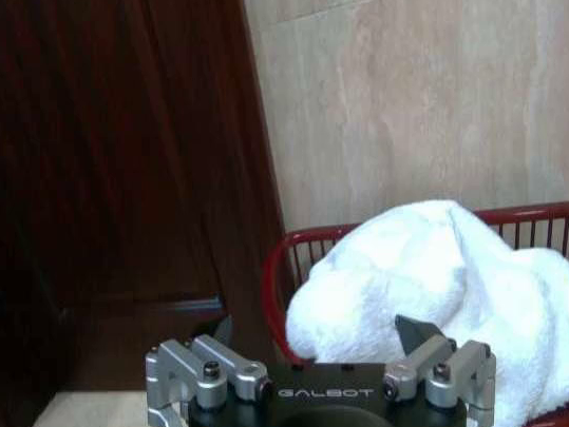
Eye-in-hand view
What is the depth value of the hamper @ [546, 212]?
A: 13.9 cm B: 22.9 cm C: 37.6 cm
=> C
How much more remote from the camera is point [36, 244] than point [341, 30]?
A: 25.9 cm B: 36.6 cm
=> B
Of point [391, 406] and point [393, 157], which is a longer way from the camera?
A: point [393, 157] B: point [391, 406]
=> A
